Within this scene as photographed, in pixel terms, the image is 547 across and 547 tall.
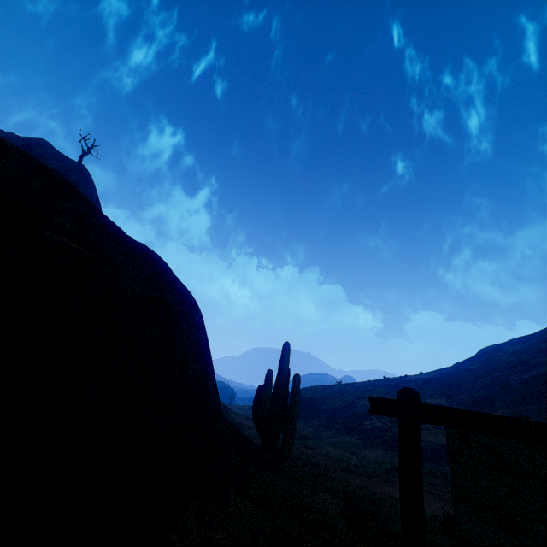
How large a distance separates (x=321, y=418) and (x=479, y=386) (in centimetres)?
1549

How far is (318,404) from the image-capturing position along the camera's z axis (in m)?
31.7

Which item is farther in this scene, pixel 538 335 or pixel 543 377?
pixel 538 335

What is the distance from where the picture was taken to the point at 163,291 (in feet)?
25.5

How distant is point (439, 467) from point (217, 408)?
14.1 metres

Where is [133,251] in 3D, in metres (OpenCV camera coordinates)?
(-4.24, -0.66, 8.30)

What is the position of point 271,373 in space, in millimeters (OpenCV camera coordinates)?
(-76, 3541, 9727)

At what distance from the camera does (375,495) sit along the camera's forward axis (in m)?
8.34

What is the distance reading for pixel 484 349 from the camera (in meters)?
41.8

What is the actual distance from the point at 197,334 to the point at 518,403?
78.8ft

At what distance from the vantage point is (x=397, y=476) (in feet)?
38.7

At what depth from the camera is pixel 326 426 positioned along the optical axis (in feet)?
86.2

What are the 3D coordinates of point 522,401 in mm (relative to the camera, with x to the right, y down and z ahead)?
(17692, 9074, 19422)

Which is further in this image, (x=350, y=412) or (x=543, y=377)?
(x=350, y=412)

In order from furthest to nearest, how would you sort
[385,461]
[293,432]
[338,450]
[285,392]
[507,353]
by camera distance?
[507,353]
[338,450]
[385,461]
[285,392]
[293,432]

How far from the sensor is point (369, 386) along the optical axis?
37.5 metres

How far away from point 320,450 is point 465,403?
15804mm

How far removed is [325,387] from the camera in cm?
4350

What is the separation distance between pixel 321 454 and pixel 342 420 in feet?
45.2

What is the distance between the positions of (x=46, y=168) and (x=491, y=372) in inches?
1570

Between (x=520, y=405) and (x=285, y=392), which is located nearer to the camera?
(x=285, y=392)

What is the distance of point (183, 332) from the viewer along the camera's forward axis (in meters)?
6.89

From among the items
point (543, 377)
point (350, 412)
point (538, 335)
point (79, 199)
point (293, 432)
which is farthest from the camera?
point (538, 335)
